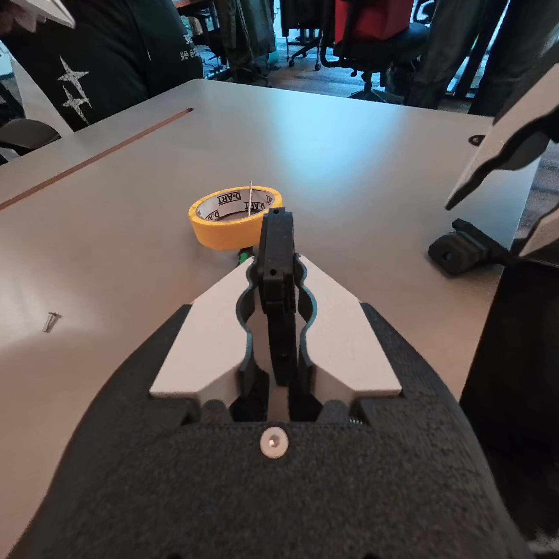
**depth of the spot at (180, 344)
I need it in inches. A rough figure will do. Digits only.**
3

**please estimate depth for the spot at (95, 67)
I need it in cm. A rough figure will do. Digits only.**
53

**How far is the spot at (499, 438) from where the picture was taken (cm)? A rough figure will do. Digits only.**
15

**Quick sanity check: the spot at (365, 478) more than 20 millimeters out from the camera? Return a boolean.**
True

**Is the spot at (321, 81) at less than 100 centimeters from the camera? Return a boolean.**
False

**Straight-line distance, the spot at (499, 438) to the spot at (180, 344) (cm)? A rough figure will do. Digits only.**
20

